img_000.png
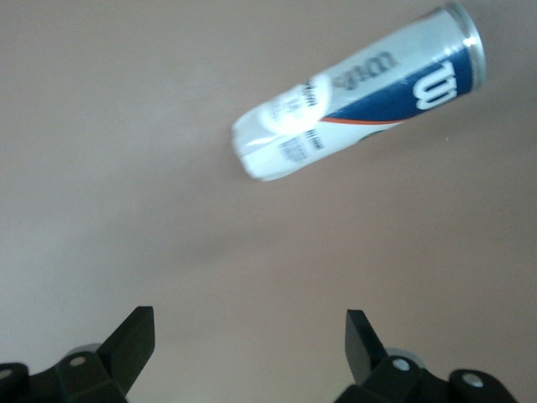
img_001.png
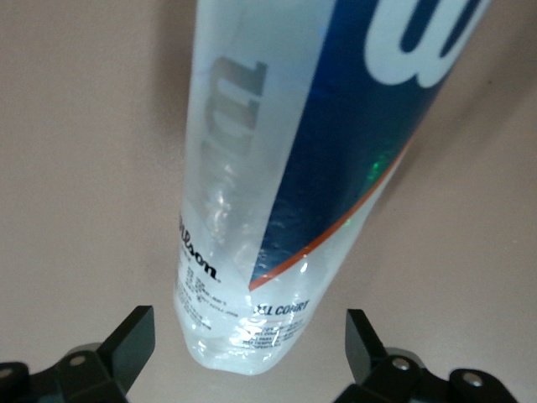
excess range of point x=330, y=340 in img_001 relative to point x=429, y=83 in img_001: 189 mm
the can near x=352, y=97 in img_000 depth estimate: 273 mm
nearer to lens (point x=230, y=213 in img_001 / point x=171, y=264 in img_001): point x=230, y=213 in img_001
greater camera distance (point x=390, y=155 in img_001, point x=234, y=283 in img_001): point x=234, y=283 in img_001
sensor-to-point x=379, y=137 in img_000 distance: 353 mm
